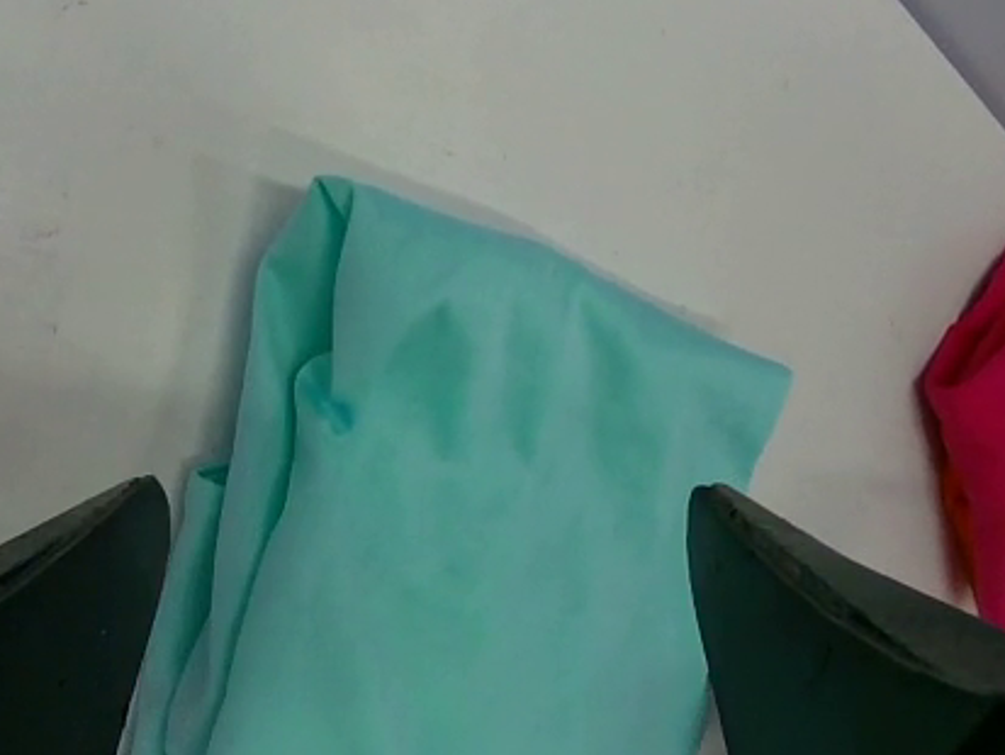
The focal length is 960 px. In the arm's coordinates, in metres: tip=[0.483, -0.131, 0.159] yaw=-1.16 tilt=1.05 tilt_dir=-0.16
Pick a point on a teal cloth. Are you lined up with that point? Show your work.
Teal cloth: at (422, 685)
Spot straight below the gripper: (86, 425)
Offset right in the image ≈ 0.101 m
Offset up in the image ≈ -0.090 m
Image right, in the arm's axes = (cos(yaw), sin(yaw)) = (cos(-1.16), sin(-1.16)) = (0.399, -0.917)
Image up, in the arm's axes = (-sin(yaw), cos(yaw)) = (0.917, 0.399)
Move = offset right · image right + offset up · image up = 0.101 · (0.399, -0.917) + (-0.090) · (0.917, 0.399) = (-0.042, -0.129) m
Target = tip + move = (0.483, -0.131) + (-0.042, -0.129) = (0.441, -0.260) m
Distance to move = √((-0.042)² + (-0.129)²) = 0.136 m
Lined up (within 0.02 m)? 0.136 ≥ 0.02, so no
